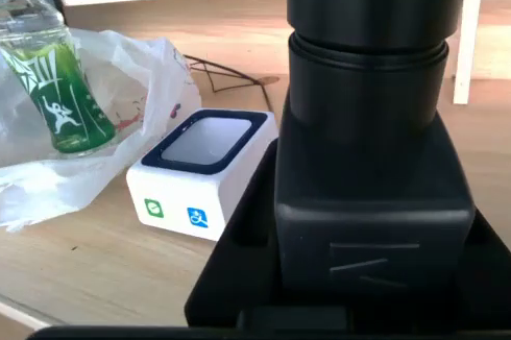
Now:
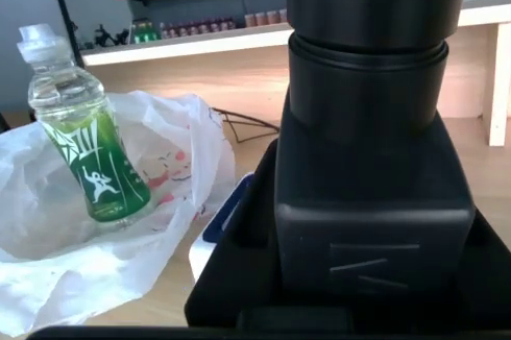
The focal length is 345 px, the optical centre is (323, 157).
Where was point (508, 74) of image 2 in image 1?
[473, 32]
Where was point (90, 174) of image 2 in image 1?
[50, 105]
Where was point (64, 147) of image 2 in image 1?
[22, 75]
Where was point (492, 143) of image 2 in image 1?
[456, 101]
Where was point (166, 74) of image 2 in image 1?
[148, 21]
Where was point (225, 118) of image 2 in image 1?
[203, 67]
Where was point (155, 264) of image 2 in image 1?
[95, 183]
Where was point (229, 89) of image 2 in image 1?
[210, 39]
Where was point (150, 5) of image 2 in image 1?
out of view
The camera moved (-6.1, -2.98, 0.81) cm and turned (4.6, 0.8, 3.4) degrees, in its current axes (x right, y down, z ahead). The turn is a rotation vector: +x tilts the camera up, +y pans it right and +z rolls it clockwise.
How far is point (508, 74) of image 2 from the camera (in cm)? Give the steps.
Same point in image 1: (473, 32)
Lens distortion: small
Without the rotation = (473, 32) rotated by (-4.6, -0.8, -3.4) degrees = (457, 55)
Disparity in x = 457 − 508 = -51 px
Pixels from centre = 457 − 323 = 134 px
Depth = (focal length × move right − pixels from centre × move ahead) ÷ disparity = (345 × (-6.1) − 134 × 0.81) ÷ (-51) = (-2104.5 − 108.54) ÷ (-51) = -2213.04 ÷ (-51) = 43.4 cm
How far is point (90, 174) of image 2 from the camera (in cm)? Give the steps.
Same point in image 1: (50, 105)
Lens distortion: small
Without the rotation = (50, 105) rotated by (-4.6, -0.8, -3.4) degrees = (42, 149)
Disparity in x = 42 − 90 = -48 px
Pixels from centre = 42 − 323 = -281 px
Depth = (focal length × move right − pixels from centre × move ahead) ÷ disparity = (345 × (-6.1) − (-281) × 0.81) ÷ (-48) = (-2104.5 − (-227.61)) ÷ (-48) = -1876.89 ÷ (-48) = 39.1 cm
